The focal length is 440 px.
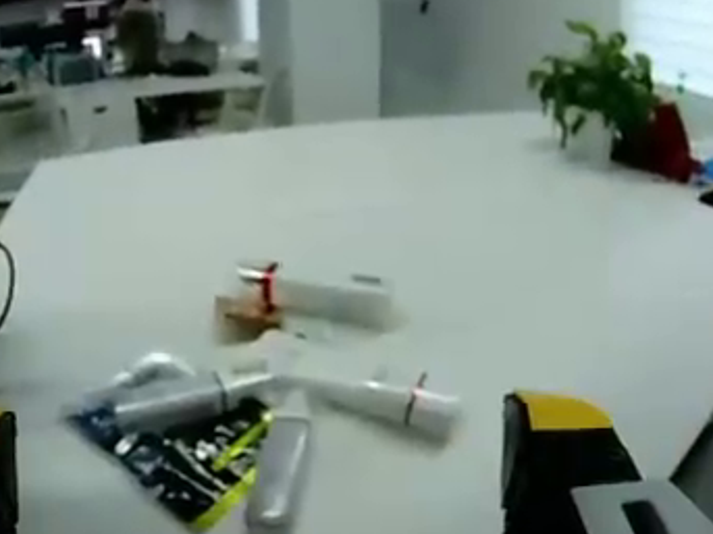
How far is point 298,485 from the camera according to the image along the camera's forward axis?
0.844 ft

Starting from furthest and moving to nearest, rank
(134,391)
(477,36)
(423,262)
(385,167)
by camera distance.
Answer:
(477,36), (385,167), (423,262), (134,391)

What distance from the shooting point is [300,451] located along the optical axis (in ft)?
0.898

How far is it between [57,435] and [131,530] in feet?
0.361

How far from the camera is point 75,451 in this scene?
26.2cm

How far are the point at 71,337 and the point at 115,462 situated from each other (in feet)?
0.567

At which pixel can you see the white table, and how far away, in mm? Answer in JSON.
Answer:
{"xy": [477, 225], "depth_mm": 659}

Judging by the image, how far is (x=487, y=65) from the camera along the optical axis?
115.91 inches

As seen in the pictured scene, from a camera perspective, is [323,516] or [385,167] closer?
[323,516]

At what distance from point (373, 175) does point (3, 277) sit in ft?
2.187

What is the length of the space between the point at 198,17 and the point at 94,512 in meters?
6.137

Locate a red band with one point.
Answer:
(412, 399)

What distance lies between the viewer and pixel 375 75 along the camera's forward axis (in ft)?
10.193

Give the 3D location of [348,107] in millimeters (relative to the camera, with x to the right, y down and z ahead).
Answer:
(-36, -1167, 3113)

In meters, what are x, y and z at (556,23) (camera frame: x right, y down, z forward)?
(1.386, -1.460, 2.346)

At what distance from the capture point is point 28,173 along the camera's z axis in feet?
5.058

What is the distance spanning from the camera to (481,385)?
0.371 meters

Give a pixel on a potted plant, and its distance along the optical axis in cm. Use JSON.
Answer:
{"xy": [601, 100], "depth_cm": 89.8}

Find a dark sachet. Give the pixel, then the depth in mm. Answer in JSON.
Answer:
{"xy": [181, 462], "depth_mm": 272}

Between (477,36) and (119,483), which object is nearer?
(119,483)

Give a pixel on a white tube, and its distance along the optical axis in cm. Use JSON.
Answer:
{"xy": [325, 302], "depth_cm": 43.8}

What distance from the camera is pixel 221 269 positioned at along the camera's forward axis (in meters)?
0.518

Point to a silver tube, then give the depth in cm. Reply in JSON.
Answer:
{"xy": [175, 406], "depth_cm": 29.0}
